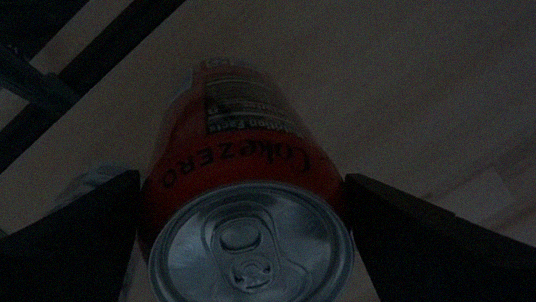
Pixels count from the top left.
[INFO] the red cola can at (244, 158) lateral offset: left: 4 millimeters
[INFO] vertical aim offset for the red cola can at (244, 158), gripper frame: up: 17 millimeters
